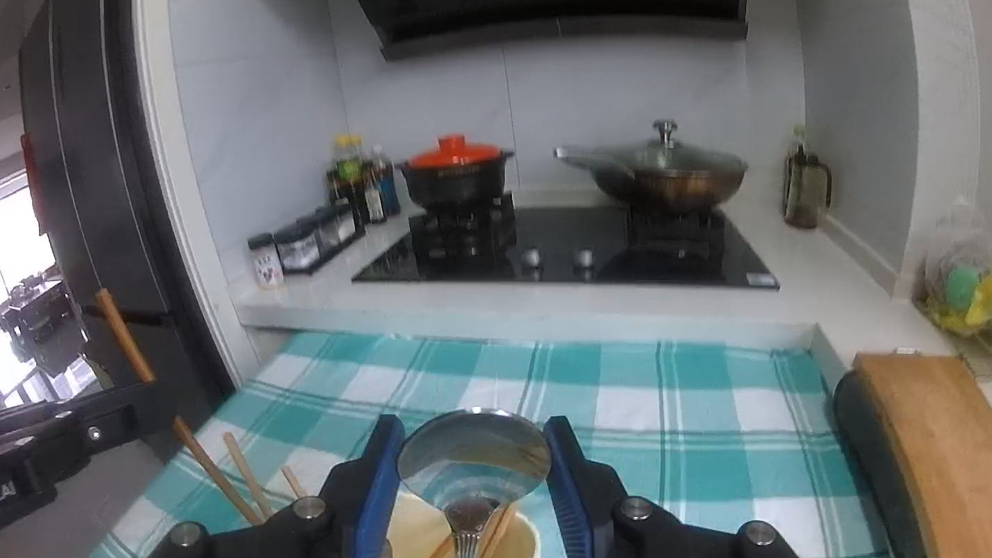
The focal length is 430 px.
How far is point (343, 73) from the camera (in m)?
1.05
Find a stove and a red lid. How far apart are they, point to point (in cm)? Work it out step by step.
Stove: pixel (476, 243), depth ≈ 81.9 cm
Red lid: pixel (453, 149), depth ≈ 79.6 cm
Difference in the image plane ≈ 19.1 cm
Depth difference = 81.9 - 79.6 = 2.3 cm
Straight-line distance = √(difference in the image plane² + depth difference²) = √(19.1² + 2.3²) = 19.2 cm
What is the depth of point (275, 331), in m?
0.80
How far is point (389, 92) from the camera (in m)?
1.05
